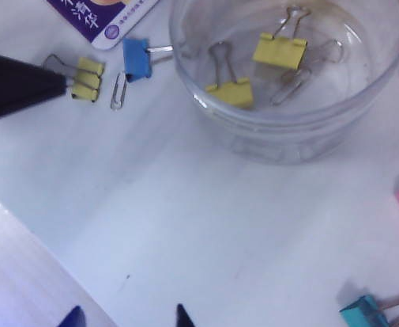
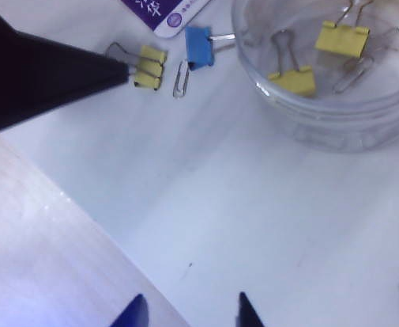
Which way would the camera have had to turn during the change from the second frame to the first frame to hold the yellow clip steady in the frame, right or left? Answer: left
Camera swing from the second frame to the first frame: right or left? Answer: right
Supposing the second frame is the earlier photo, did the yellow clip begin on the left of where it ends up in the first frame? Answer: no
